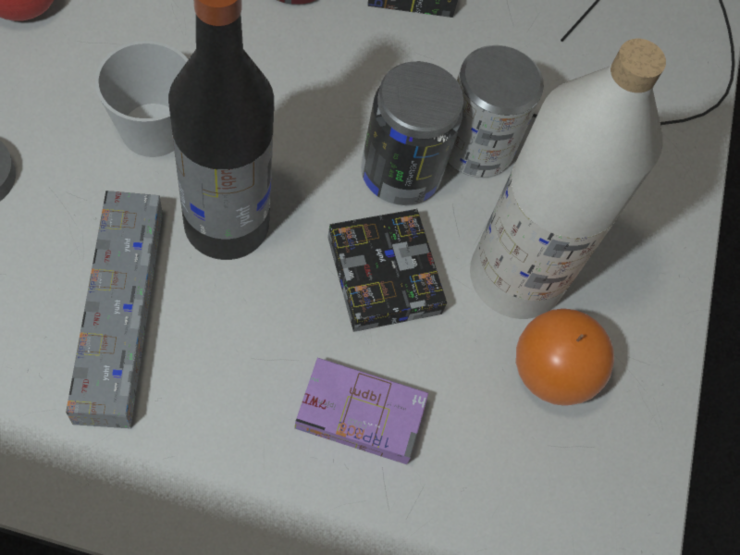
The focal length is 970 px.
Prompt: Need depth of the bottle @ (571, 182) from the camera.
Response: 66.4 cm.

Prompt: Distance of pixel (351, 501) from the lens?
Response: 77.6 cm.

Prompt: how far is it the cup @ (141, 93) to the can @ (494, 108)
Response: 32.6 cm.

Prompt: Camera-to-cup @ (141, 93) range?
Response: 89.7 cm.

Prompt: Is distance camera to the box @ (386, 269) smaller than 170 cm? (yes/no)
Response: Yes.

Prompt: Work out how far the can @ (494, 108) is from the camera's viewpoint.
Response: 82.4 cm.

